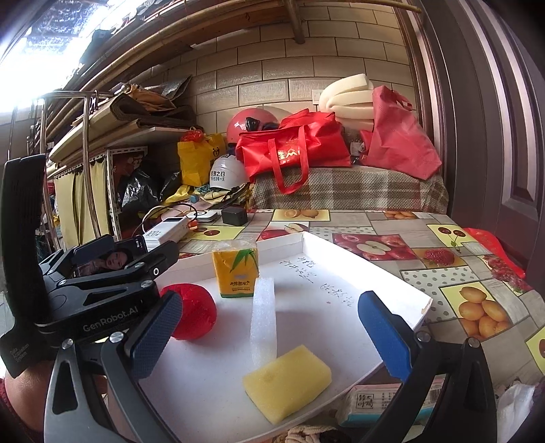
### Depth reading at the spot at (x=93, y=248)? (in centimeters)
15.9 centimeters

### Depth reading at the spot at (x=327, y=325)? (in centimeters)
20.8 centimeters

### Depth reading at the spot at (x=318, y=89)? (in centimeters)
86.1 centimeters

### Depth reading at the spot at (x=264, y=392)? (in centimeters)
11.4 centimeters

